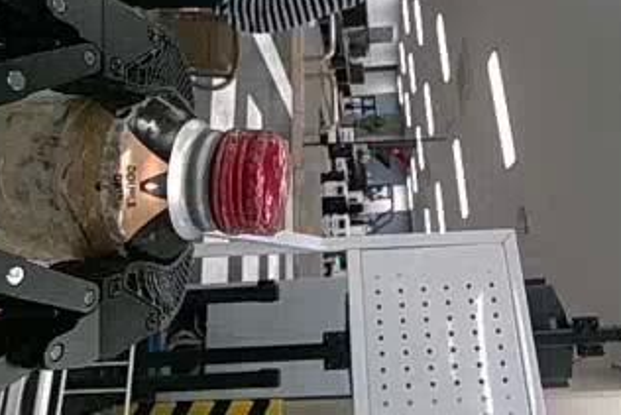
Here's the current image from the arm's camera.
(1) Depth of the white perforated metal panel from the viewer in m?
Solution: Around 0.451 m.
